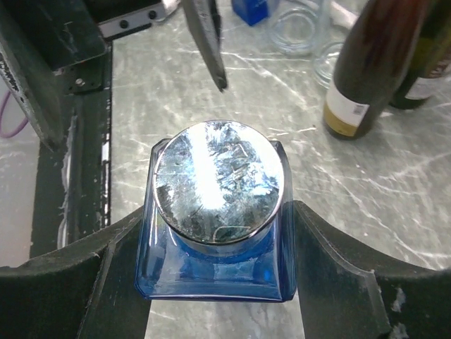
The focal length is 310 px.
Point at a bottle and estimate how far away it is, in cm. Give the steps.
Pixel: (377, 51)
Edges: (340, 52), (403, 77)
Size in pixels = sqrt((403 - 340)^2 + (77 - 52)^2) = 68 px
Actual size: about 6.7 cm
Distance = focal length * actual size / size in pixels = 310 * 6.7 / 68 = 30.5 cm
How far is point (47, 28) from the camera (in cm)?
17.8
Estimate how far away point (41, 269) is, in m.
0.064
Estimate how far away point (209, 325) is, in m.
0.380
